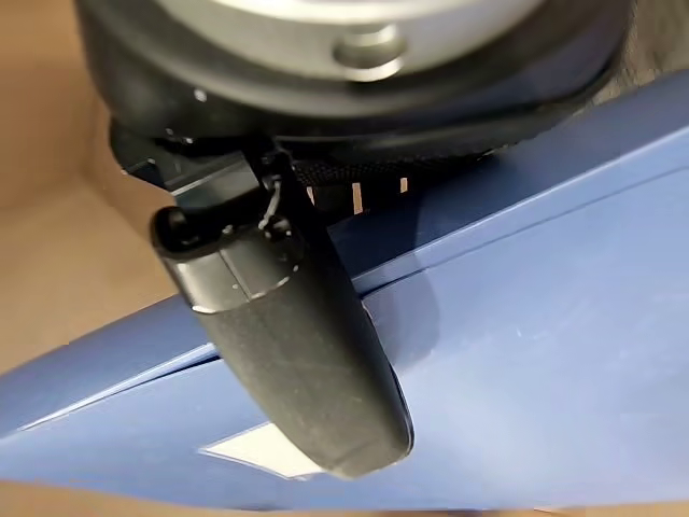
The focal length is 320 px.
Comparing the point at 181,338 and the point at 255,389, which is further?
the point at 181,338

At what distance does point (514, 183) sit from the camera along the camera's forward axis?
7.5 cm

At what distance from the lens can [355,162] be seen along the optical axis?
6.5 cm

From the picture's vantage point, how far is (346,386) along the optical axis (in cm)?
6.6

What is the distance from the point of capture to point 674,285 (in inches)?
3.40

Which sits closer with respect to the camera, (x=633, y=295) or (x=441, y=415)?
(x=633, y=295)

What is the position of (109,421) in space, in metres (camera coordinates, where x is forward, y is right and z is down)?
(0.119, -0.085, 0.056)

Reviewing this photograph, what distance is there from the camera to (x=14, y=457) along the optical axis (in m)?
0.13

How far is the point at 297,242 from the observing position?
5.6 cm

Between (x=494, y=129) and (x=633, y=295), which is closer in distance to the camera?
(x=494, y=129)

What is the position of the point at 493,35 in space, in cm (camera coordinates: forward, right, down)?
(4.7, 2.2, -3.4)

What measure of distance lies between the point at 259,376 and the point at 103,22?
0.194 ft

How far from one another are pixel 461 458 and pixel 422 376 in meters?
0.08

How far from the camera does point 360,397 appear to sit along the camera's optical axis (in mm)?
69

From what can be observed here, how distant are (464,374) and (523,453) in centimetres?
8.0

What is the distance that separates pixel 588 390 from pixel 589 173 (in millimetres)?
93

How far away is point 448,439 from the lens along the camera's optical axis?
0.15 m

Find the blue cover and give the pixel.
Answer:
(537, 357)
